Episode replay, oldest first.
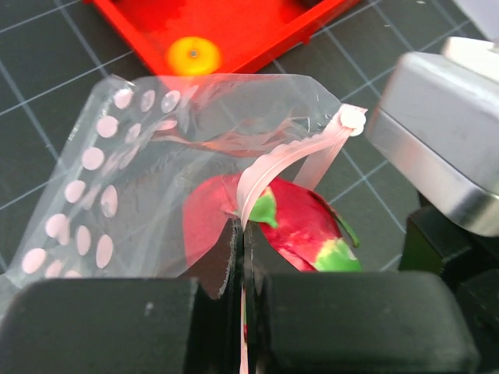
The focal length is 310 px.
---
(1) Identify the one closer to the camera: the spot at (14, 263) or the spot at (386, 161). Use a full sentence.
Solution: When the spot at (14, 263) and the spot at (386, 161) are compared by distance to the camera, the closer is the spot at (14, 263).
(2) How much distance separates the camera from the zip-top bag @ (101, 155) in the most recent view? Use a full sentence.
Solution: Along the camera's viewing axis, the zip-top bag @ (101, 155) in the most recent view is 0.373 metres out.
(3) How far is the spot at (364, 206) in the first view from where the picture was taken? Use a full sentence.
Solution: Seen from the camera, the spot at (364, 206) in the first view lies at a depth of 0.411 metres.
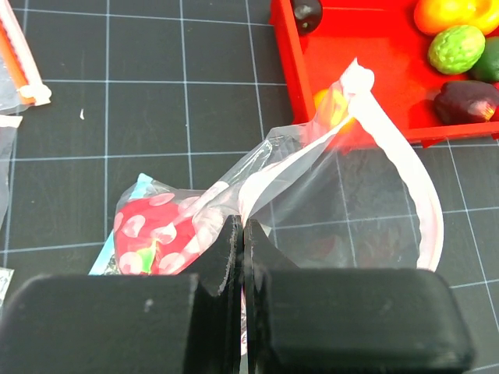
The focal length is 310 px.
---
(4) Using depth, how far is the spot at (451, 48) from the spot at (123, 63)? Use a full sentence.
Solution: The Euclidean distance from the spot at (451, 48) to the spot at (123, 63) measures 0.502 metres.
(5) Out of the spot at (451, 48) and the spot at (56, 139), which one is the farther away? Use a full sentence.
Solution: Out of the spot at (451, 48) and the spot at (56, 139), the one further from the camera is the spot at (451, 48).
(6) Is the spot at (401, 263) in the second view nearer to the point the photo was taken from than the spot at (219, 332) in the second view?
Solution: No.
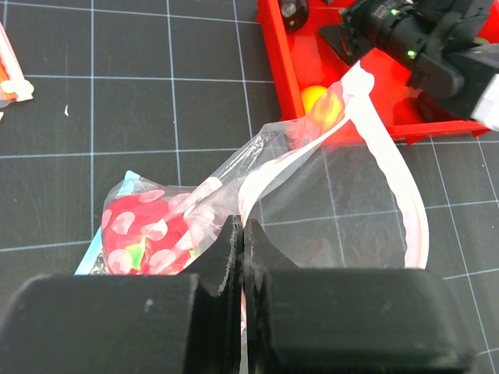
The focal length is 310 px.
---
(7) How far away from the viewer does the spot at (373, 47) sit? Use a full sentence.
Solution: The distance between the lens and the spot at (373, 47) is 0.439 metres.
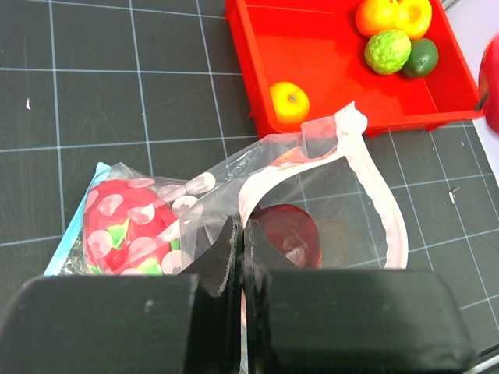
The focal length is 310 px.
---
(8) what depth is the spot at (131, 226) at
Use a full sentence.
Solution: The z-distance from the camera to the spot at (131, 226) is 0.278 metres.
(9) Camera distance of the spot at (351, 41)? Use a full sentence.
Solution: The distance from the camera to the spot at (351, 41) is 0.583 metres.
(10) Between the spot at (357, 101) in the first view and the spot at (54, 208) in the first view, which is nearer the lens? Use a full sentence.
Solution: Between the spot at (54, 208) in the first view and the spot at (357, 101) in the first view, the one that comes first in depth is the spot at (54, 208) in the first view.
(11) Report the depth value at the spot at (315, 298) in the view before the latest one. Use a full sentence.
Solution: The camera is separated from the spot at (315, 298) in the view before the latest one by 0.033 metres.
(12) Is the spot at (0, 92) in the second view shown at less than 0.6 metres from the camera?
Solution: Yes.
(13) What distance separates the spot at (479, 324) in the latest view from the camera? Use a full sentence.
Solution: The depth of the spot at (479, 324) in the latest view is 0.505 metres.
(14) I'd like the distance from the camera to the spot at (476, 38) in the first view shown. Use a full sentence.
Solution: In camera coordinates, the spot at (476, 38) in the first view shown has a depth of 0.509 metres.
